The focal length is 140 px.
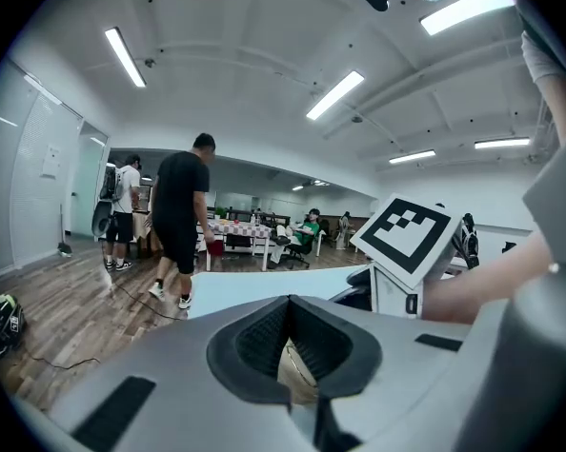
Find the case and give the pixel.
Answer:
[293,366]

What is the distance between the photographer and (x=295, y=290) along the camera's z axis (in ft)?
1.272

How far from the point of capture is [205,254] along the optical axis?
2.560m

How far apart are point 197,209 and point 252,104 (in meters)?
3.115

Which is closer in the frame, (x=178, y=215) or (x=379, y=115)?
(x=178, y=215)

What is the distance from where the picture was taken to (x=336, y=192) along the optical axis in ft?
18.251

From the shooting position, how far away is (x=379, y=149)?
11.103 feet

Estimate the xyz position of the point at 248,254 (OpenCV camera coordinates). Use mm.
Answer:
(-749, 616, 3018)

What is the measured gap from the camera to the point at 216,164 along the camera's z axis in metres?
5.023

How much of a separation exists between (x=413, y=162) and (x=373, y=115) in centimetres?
231.9

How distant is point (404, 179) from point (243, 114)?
16.219 feet

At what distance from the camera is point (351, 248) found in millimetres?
5080

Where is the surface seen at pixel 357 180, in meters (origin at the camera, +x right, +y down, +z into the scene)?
(2.317, -1.427, 4.065)

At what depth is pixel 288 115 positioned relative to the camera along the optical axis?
293.2cm

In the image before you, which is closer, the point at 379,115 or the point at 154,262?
the point at 154,262

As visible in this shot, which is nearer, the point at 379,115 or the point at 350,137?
the point at 379,115

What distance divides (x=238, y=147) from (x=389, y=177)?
4770 millimetres

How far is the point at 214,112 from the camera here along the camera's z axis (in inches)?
97.63
